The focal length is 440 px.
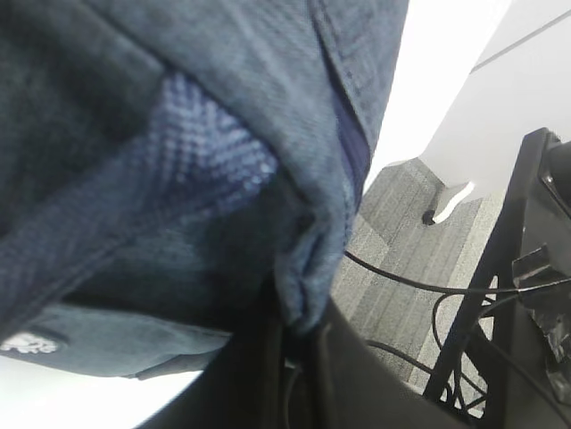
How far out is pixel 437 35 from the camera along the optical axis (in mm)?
466

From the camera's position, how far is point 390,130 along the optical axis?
0.38 meters

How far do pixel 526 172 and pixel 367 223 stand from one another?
92.4 centimetres

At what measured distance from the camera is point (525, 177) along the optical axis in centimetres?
45.2

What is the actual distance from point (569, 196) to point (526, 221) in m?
0.06

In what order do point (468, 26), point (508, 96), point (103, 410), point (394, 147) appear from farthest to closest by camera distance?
point (508, 96), point (468, 26), point (394, 147), point (103, 410)

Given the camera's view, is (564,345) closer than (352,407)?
No

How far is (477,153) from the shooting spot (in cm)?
145.2

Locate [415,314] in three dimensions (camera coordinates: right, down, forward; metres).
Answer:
(0.401, 0.351, 1.366)

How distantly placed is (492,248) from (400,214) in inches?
40.80

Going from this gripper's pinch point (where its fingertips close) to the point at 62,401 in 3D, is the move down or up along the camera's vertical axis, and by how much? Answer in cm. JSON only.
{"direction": "down", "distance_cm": 5.3}

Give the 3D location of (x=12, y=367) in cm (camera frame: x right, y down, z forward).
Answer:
(-11.6, 7.1, 18.8)

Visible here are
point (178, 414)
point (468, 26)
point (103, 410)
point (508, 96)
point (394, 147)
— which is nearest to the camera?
point (178, 414)

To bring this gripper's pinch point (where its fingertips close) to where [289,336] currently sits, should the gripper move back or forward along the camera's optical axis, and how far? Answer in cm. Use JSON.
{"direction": "back", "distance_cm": 2.9}

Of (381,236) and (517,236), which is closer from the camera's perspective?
(517,236)

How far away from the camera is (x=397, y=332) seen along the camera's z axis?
130.8 centimetres

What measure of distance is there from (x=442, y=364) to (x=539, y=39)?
1.01 m

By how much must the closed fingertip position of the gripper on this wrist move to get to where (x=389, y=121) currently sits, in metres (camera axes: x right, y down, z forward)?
(0.087, -0.104, 0.262)

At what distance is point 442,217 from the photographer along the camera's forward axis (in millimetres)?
1525

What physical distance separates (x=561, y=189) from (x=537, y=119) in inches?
37.92

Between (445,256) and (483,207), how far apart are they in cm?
34.2

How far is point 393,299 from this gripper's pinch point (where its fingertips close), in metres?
1.28

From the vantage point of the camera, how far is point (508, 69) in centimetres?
122.2

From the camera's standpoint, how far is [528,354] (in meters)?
0.43

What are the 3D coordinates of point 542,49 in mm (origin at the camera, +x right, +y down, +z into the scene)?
(662, -389, 1141)

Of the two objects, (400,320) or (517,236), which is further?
(400,320)

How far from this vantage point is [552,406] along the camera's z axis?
415mm
